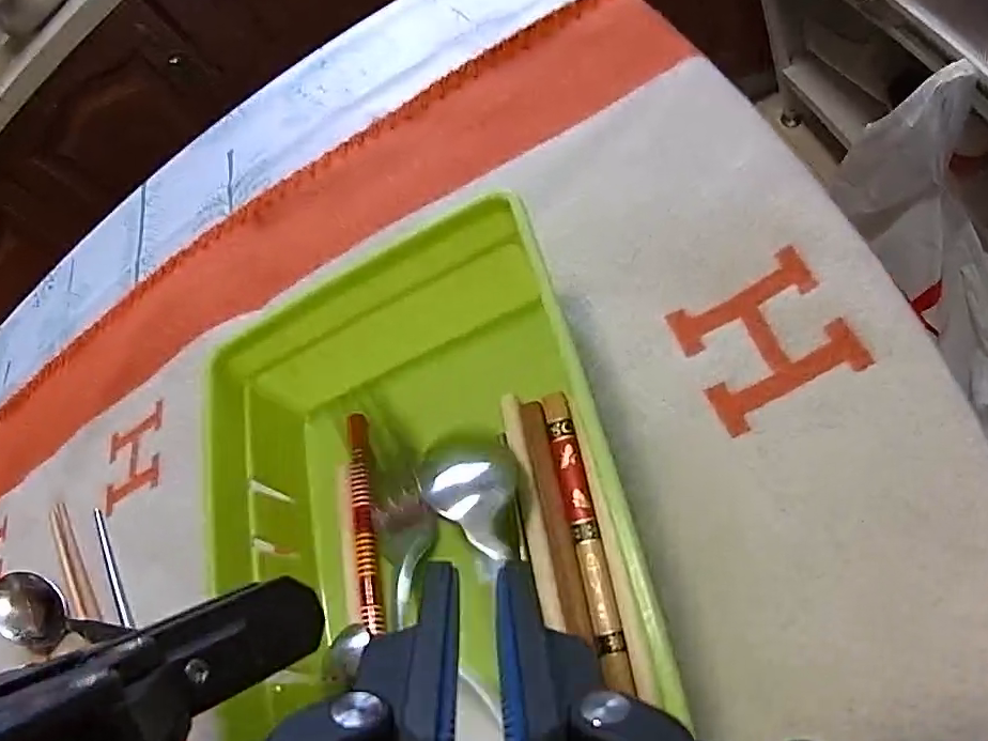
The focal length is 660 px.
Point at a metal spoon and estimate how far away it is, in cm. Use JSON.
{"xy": [468, 477], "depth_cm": 17.8}
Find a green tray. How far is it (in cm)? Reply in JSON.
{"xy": [445, 323], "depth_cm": 21.1}
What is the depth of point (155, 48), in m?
0.680
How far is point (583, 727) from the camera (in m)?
0.075
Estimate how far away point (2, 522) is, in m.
0.334
